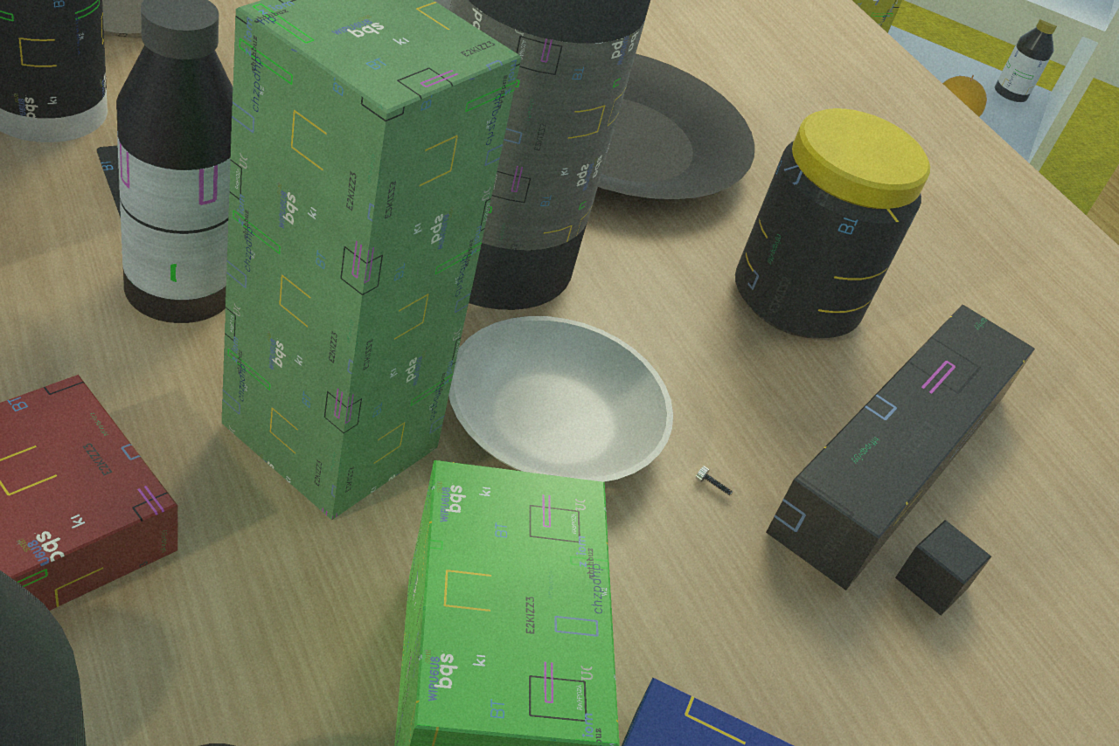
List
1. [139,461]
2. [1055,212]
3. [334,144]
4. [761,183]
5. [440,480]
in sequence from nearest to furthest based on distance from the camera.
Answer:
[334,144], [440,480], [139,461], [761,183], [1055,212]

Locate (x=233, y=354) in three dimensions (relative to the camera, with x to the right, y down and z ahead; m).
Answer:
(-0.133, -0.008, 0.504)

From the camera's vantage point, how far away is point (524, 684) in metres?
0.393

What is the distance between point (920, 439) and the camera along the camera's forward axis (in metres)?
0.570

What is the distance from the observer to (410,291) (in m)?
0.453

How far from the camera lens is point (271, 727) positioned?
44.4cm

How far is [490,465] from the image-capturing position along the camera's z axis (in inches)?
21.87

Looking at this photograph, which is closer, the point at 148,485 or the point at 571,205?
the point at 148,485

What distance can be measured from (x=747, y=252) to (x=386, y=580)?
0.282 m

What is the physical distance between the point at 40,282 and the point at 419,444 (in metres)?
0.200

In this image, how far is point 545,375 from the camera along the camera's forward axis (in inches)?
23.57

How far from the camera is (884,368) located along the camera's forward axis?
2.179ft

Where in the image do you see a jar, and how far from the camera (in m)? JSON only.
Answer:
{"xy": [831, 223], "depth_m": 0.611}

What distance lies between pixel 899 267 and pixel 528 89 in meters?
0.296

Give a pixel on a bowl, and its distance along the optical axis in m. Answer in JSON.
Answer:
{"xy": [560, 399], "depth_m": 0.589}

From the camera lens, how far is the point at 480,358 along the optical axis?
0.585 meters

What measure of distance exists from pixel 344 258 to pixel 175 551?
0.485ft

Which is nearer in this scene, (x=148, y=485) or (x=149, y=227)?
(x=148, y=485)

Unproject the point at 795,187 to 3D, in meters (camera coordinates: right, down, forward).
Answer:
(0.118, -0.093, 0.617)
